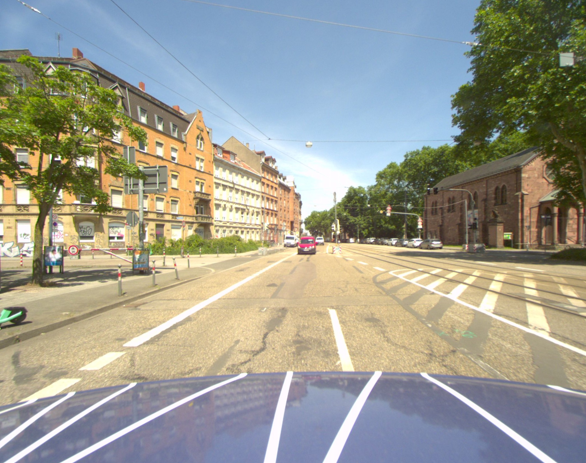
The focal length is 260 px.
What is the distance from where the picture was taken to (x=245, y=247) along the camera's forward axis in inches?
1198

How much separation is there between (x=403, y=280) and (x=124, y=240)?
2913 centimetres

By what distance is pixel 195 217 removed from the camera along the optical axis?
37.4m

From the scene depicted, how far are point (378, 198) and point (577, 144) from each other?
5817 centimetres

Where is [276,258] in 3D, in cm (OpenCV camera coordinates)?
(-145, 228, 2198)

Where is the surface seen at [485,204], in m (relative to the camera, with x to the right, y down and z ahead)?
(25.79, -3.55, 35.62)

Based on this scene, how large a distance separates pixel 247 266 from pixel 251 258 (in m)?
5.57

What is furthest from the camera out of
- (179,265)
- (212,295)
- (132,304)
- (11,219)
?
(11,219)

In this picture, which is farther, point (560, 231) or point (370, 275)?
point (560, 231)

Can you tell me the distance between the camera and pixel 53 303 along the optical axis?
22.0 ft

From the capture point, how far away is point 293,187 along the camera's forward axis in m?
73.3

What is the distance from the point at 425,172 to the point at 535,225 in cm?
2937

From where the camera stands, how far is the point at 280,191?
65.4 meters

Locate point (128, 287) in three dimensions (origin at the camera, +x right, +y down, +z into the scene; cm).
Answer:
(-579, 196, 900)

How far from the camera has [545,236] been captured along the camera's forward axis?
2506 centimetres

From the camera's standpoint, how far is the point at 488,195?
35.7 m

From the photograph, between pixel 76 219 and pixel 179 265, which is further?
pixel 76 219

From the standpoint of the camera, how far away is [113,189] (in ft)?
88.2

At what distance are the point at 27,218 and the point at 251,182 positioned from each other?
110ft

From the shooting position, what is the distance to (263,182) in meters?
56.4

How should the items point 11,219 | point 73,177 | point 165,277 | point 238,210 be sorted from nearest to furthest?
point 73,177 → point 165,277 → point 11,219 → point 238,210

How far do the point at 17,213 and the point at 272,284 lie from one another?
28.9 meters
